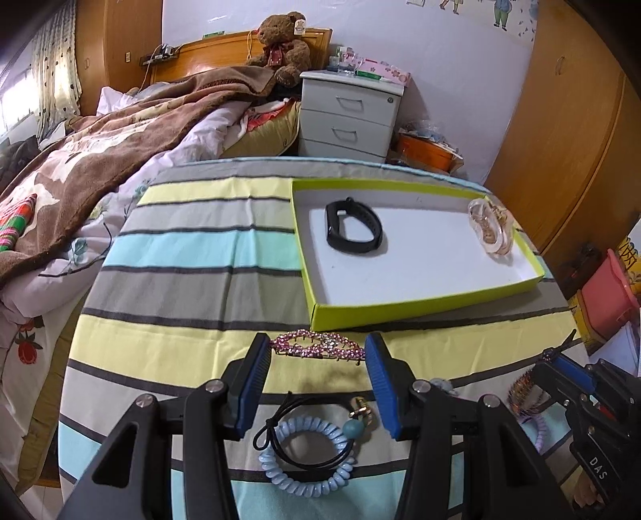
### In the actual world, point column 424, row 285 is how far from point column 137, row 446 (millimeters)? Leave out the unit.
223

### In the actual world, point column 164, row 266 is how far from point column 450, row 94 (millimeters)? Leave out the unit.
1446

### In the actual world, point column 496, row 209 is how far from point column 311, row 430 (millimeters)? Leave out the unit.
309

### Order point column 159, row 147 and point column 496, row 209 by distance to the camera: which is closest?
point column 496, row 209

